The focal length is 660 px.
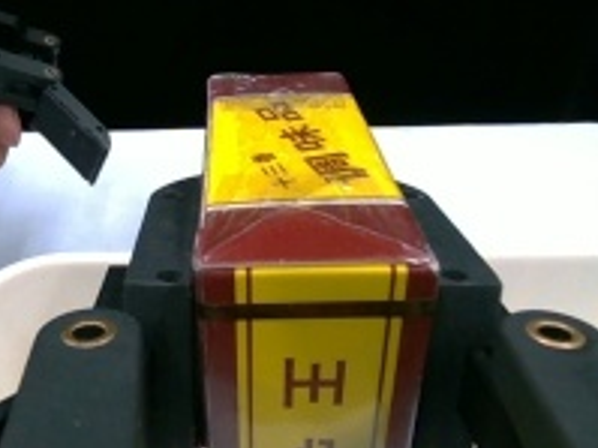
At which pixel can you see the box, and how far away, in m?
(314, 302), 0.073 m

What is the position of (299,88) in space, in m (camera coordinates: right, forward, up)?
(0.000, 0.119, 0.025)

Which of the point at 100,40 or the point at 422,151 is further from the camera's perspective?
the point at 100,40

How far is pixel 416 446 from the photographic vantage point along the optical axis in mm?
89

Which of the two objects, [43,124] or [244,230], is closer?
[244,230]

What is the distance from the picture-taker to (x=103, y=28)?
879 mm

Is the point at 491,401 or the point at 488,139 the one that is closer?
the point at 491,401

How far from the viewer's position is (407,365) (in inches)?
3.10

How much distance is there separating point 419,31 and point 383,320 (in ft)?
3.232

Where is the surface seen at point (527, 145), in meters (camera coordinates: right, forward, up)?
(0.156, 0.469, 0.054)

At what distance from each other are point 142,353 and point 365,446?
3.2cm

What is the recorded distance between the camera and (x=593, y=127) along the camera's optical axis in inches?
19.71

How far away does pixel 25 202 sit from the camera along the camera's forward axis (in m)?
0.360

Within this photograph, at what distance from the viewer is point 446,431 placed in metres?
0.087

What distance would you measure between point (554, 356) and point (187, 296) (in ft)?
0.132

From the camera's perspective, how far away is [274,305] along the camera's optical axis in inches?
2.84

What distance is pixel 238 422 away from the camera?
0.080 meters

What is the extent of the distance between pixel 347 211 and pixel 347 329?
0.57 inches
